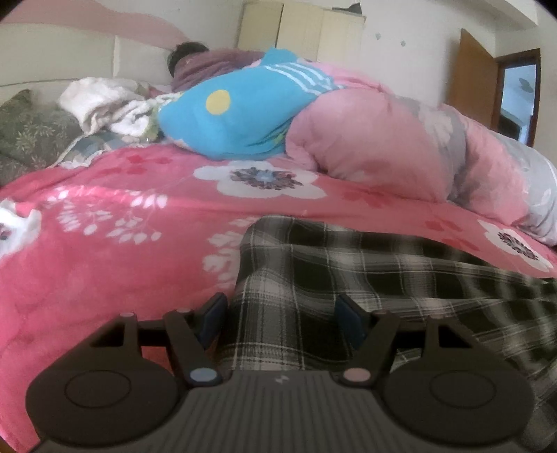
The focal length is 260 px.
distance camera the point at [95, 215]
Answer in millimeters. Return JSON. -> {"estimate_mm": 237}
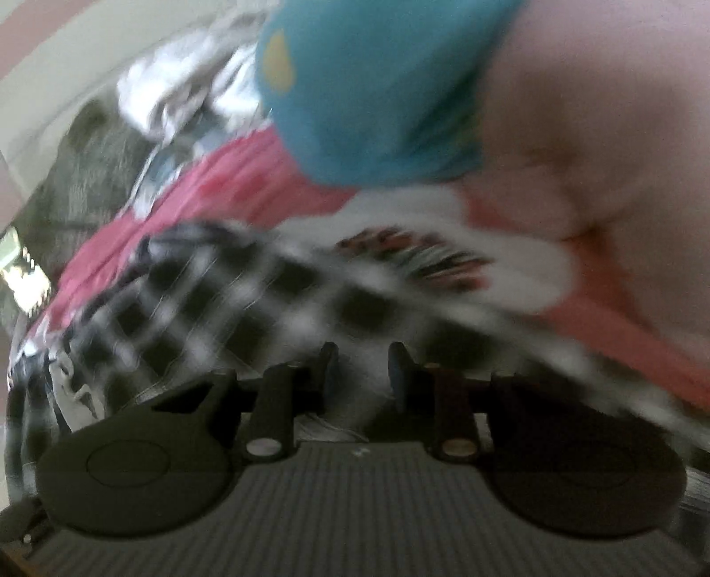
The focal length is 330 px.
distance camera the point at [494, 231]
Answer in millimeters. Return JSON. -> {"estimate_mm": 227}
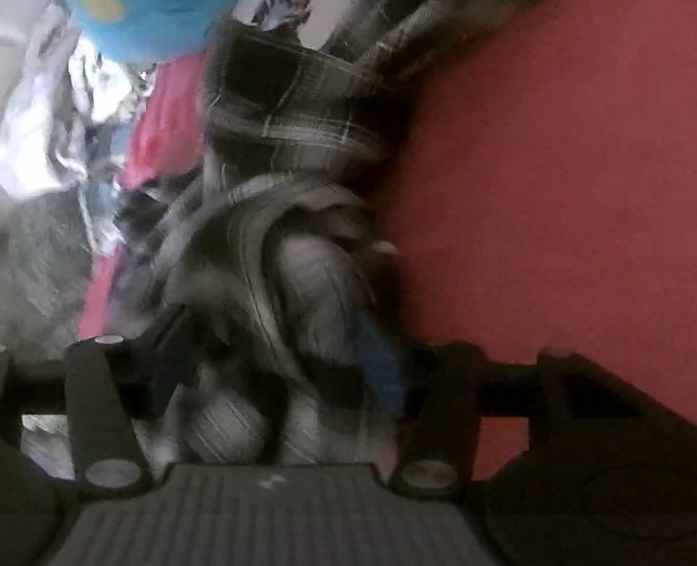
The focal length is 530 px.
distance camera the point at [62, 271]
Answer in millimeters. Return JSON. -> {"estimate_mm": 668}
